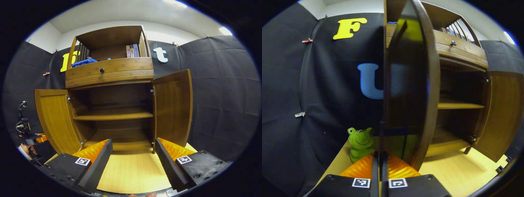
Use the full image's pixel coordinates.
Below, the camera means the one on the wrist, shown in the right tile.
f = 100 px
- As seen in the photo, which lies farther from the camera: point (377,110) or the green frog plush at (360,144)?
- Point (377,110).
